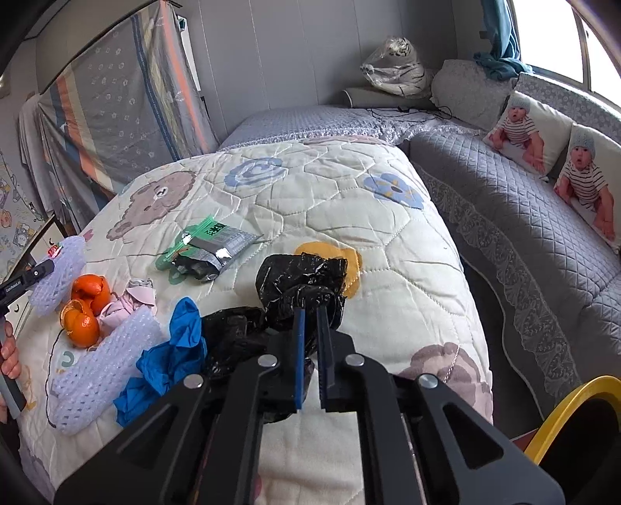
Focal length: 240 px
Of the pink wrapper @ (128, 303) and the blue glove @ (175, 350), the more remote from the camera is the pink wrapper.
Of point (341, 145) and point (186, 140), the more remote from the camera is point (186, 140).
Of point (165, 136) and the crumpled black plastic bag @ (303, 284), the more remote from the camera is point (165, 136).
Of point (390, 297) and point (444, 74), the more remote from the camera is point (444, 74).
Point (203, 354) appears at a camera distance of 11.6 cm.
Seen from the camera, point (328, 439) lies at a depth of 9.9 cm.
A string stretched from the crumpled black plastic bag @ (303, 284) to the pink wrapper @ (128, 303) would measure 16.9 cm.
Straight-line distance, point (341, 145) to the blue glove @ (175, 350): 40.1 cm.
